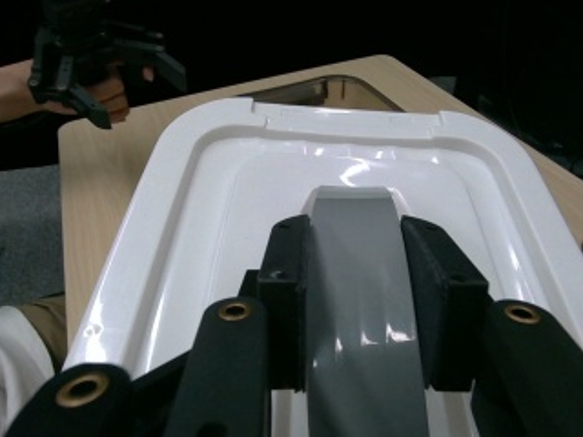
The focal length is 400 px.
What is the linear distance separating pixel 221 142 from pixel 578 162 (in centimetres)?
187.1

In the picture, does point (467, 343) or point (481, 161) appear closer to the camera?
point (467, 343)

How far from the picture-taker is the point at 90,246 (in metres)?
0.441

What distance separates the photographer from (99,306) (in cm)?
10.2

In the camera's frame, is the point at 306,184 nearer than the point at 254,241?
No

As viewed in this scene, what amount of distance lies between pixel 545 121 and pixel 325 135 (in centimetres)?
179.6

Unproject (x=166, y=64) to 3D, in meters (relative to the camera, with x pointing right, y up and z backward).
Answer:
(-0.125, 0.155, -0.405)

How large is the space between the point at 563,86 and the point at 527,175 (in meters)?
1.703

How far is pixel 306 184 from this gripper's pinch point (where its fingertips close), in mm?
57

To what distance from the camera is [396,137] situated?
181 millimetres

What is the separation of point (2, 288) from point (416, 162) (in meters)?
1.434

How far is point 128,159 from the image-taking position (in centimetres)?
55.5

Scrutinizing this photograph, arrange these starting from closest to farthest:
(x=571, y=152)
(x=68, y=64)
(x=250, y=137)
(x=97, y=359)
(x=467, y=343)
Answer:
(x=467, y=343) < (x=97, y=359) < (x=250, y=137) < (x=68, y=64) < (x=571, y=152)

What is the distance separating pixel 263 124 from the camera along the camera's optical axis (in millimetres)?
182

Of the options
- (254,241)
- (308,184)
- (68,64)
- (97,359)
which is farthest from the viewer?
(68,64)

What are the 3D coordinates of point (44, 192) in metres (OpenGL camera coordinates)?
(-0.948, 0.102, -1.577)

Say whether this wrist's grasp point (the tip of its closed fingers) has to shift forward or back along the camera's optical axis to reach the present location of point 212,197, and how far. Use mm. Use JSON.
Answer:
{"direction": "forward", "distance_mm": 49}

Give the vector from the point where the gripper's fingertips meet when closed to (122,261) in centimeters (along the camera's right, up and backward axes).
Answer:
(-6.4, -0.6, -0.6)

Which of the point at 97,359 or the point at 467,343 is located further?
the point at 97,359

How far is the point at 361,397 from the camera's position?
0.072 m

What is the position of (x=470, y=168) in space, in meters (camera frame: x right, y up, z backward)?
(0.082, 0.023, -0.175)

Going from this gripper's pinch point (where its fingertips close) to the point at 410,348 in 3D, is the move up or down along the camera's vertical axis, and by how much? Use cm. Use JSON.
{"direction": "down", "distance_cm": 1.9}

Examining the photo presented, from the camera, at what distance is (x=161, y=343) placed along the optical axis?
0.099 m

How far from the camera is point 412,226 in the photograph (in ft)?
0.310

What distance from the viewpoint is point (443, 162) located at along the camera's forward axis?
0.178 meters

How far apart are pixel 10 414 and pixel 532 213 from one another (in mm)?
449

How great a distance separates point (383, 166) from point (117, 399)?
0.143m
